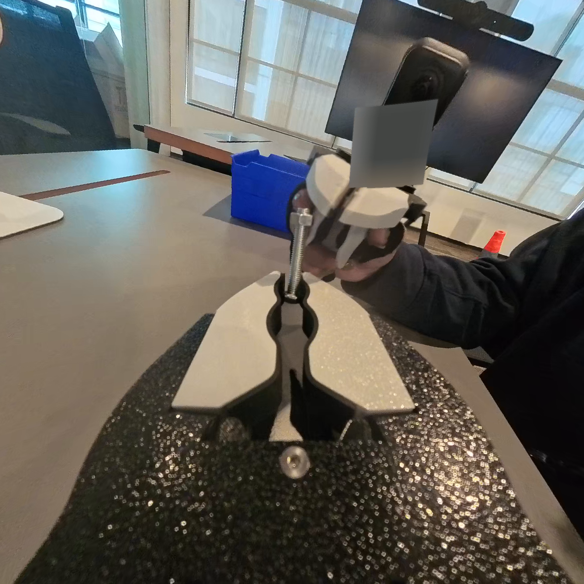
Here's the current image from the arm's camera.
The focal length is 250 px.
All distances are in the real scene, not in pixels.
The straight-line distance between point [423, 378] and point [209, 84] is 464 cm.
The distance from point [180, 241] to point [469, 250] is 473 cm.
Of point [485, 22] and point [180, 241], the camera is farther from point [485, 22].
